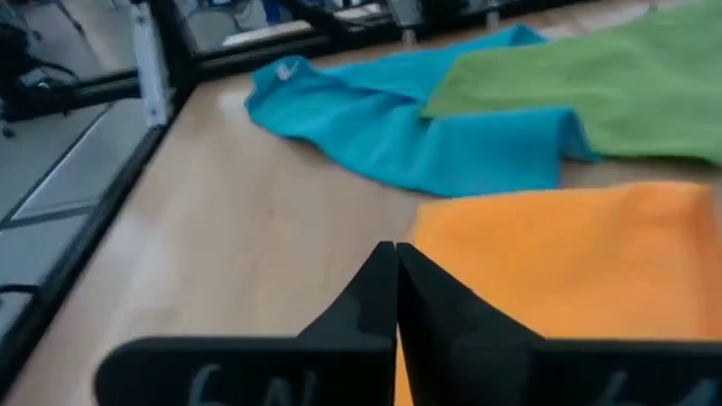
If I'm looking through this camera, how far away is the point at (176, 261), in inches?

~10.7 inches

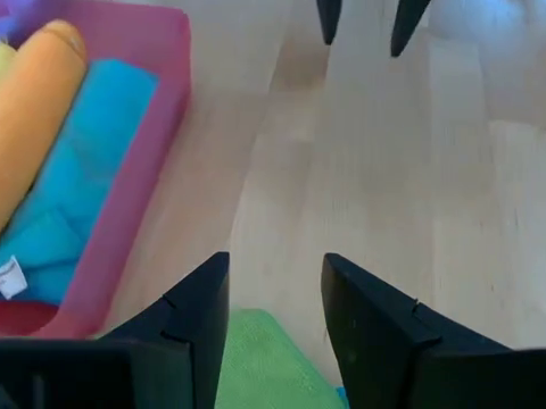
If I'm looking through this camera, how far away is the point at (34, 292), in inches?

~8.1 inches

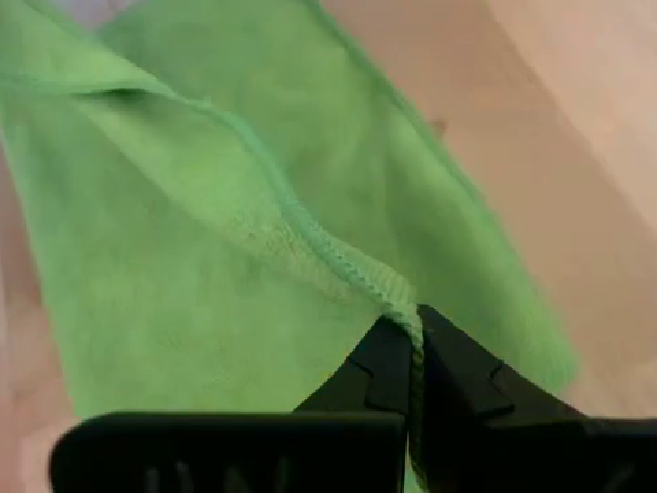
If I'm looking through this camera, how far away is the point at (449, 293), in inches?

~6.8 inches

